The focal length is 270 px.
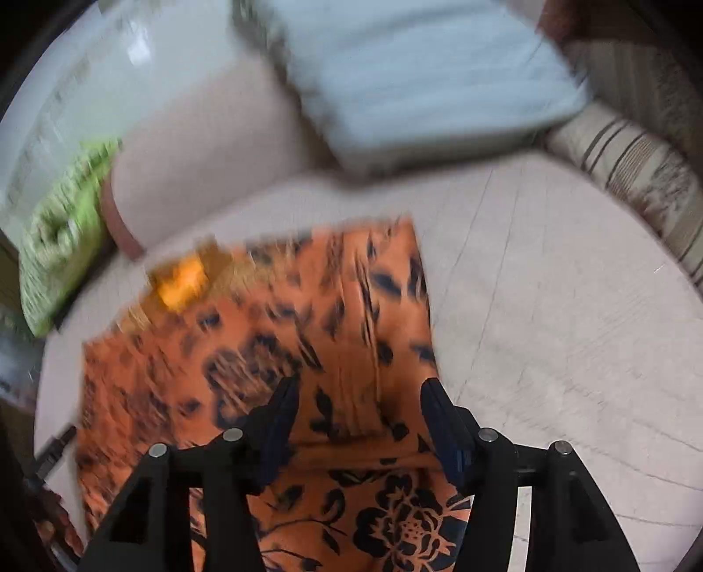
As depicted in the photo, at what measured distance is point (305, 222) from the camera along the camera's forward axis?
0.283m

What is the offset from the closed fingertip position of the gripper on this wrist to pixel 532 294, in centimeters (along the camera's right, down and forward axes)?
(13.2, -4.7, 4.4)

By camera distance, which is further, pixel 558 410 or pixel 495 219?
pixel 495 219

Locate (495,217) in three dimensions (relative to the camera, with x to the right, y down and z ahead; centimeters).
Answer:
(13.1, -8.5, 22.0)

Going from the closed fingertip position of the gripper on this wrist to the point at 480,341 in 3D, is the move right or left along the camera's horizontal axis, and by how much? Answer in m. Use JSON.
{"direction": "right", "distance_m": 0.082}

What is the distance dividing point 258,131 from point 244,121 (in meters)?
0.029

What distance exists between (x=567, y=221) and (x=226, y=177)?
435 mm

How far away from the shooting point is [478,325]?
0.174 m

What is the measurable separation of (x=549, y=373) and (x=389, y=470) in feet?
0.392

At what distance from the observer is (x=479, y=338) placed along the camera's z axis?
16.9 centimetres

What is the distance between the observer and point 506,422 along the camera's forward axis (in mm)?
136

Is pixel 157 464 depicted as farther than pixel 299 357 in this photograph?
No

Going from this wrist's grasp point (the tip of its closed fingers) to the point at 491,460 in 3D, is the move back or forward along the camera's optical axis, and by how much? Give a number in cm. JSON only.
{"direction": "back", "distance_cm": 6.7}

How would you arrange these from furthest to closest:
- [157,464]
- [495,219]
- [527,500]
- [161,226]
[161,226] → [495,219] → [527,500] → [157,464]

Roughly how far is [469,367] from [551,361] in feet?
0.199

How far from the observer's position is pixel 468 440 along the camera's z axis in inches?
2.87

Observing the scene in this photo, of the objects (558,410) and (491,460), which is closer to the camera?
(491,460)

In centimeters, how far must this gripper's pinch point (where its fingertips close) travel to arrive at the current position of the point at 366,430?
3.1

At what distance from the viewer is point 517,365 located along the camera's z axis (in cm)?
15.2

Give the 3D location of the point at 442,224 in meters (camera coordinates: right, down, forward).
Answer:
(0.078, -0.076, 0.230)

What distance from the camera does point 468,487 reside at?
61 millimetres

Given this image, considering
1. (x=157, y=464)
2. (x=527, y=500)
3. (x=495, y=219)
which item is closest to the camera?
(x=157, y=464)

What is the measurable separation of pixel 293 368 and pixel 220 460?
10.6 cm

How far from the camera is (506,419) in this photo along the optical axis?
0.137 meters

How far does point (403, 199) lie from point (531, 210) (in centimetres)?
13.5

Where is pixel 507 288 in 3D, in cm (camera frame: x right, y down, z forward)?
(11.4, -1.5, 18.2)

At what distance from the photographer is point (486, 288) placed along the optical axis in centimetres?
18.6
